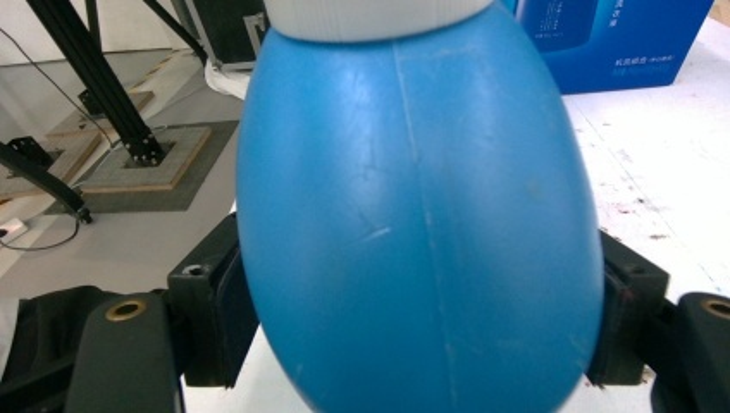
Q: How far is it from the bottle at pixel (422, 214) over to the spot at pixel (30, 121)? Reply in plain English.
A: I'd say 9.2 feet.
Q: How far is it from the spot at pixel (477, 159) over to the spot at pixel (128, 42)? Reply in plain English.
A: I'd say 11.1 feet.
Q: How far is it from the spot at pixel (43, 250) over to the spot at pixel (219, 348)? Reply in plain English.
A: I'd say 5.3 feet.
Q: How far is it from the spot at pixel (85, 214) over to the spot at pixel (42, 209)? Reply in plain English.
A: I'd say 0.9 feet.
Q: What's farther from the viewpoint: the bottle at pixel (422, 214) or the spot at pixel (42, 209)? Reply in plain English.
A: Probably the spot at pixel (42, 209).
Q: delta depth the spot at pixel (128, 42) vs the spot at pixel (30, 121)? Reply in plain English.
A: 2.0 feet more distance.
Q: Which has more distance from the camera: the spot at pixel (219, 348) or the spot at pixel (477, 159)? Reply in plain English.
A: The spot at pixel (219, 348) sits farther back.
